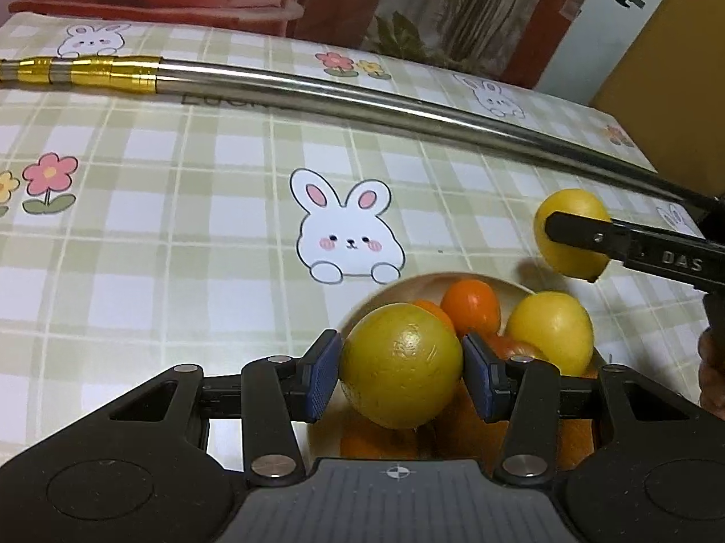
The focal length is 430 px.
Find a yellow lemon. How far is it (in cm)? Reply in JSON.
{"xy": [401, 359], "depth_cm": 13.0}
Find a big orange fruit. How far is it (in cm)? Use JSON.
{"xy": [471, 306], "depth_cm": 22.3}
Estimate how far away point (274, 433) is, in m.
0.07
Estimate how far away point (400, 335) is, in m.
0.13
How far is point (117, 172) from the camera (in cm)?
22.7
